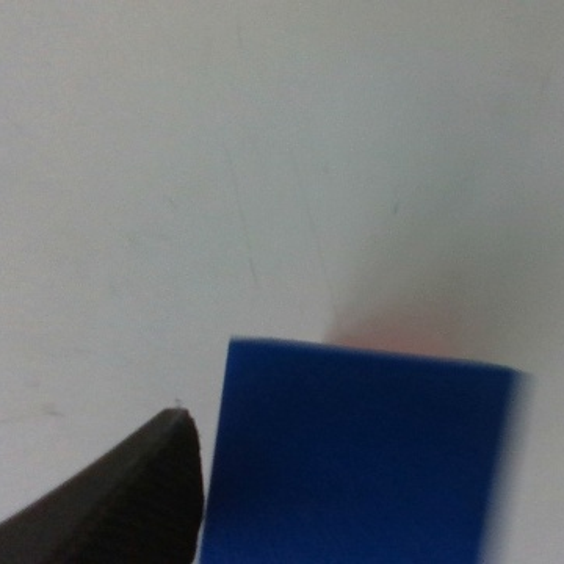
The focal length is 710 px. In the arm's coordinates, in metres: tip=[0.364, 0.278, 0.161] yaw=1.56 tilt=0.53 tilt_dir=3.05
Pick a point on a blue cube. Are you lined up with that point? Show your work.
Blue cube: pixel (361, 459)
Going straight down, the gripper lands at: (399, 468)
Gap right in the image ≈ -0.007 m
Gap up in the image ≈ 0.002 m
Image right, in the arm's axes = (cos(yaw), sin(yaw)) = (cos(1.56), sin(1.56)) = (0.011, 1.000)
Image up, in the arm's axes = (-sin(yaw), cos(yaw)) = (-1.000, 0.011)
Move = gap right · image right + gap up · image up = -0.007 · (0.011, 1.000) + 0.002 · (-1.000, 0.011) = (-0.002, -0.007) m
New position = tip + move = (0.364, 0.278) + (-0.002, -0.007) = (0.362, 0.271) m
Distance to move = √((-0.002)² + (-0.007)²) = 0.007 m
Lined up (within 0.02 m)? 0.007 < 0.02, so yes
